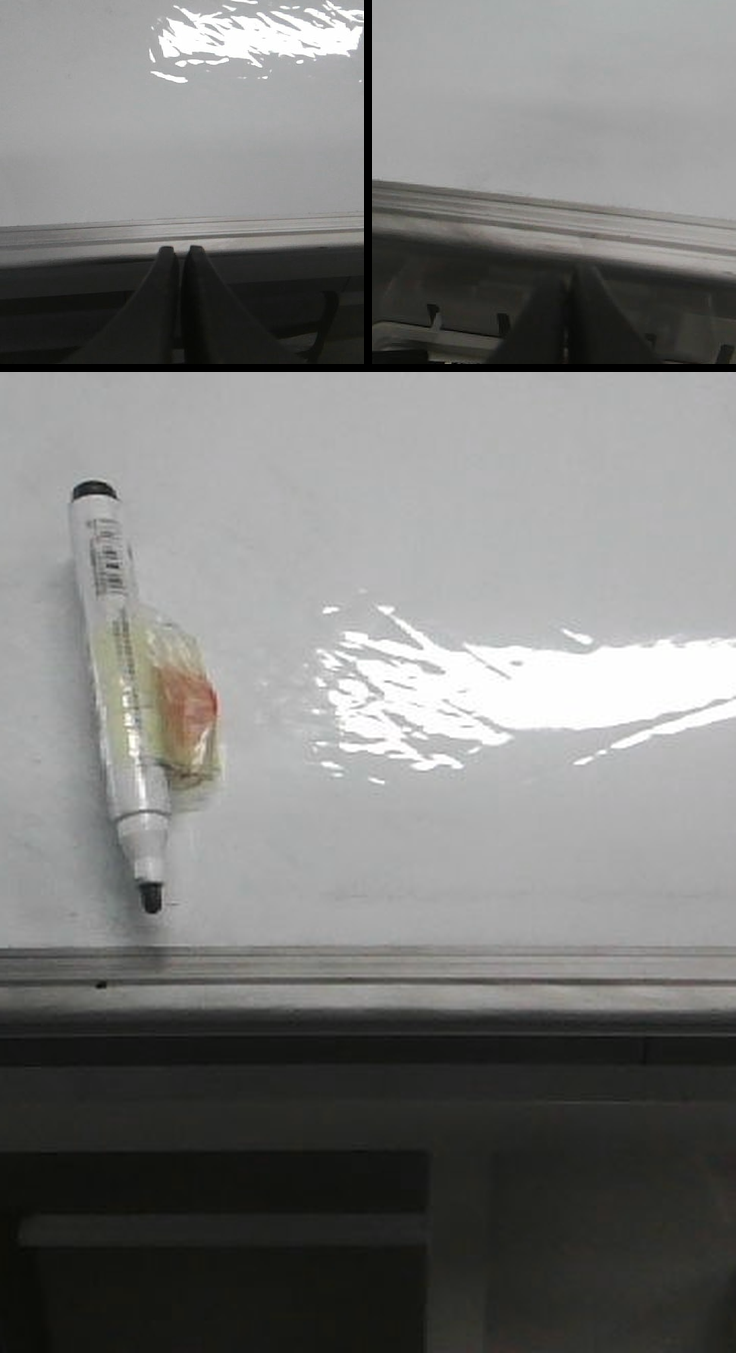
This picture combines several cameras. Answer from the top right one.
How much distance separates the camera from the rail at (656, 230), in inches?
Approximately 7.5 inches.

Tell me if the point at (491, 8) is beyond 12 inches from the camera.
No.

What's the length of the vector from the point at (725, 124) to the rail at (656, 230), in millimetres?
Approximately 44 millimetres.

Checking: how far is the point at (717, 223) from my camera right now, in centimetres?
Approximately 18.7 centimetres.

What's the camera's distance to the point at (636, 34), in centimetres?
Approximately 19.0 centimetres.

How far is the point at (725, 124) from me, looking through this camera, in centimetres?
Approximately 18.5 centimetres.

